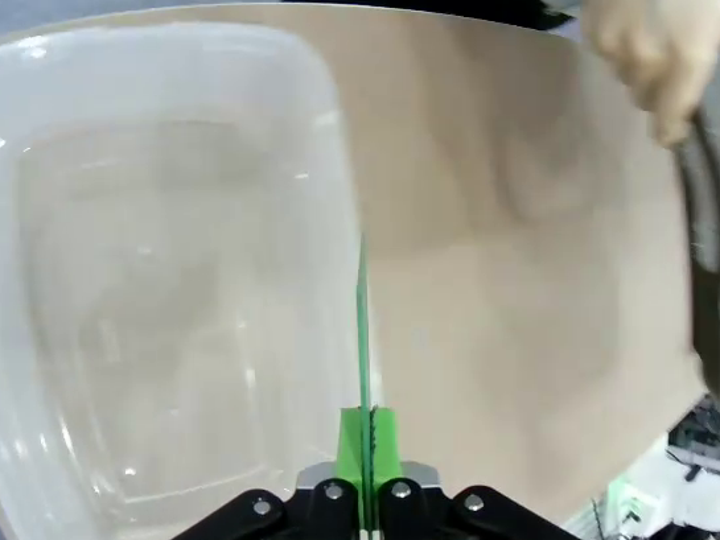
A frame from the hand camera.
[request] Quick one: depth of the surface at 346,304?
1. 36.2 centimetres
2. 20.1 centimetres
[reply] 1.
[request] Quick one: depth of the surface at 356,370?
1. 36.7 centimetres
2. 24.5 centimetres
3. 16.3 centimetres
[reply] 1.
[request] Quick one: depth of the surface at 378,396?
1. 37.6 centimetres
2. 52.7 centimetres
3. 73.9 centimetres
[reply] 1.
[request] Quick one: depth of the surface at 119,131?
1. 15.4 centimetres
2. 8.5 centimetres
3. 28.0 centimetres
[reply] 3.
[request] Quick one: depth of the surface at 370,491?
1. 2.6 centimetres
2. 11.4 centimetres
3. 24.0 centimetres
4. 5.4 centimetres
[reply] 2.
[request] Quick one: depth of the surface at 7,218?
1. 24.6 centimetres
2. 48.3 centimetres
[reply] 1.
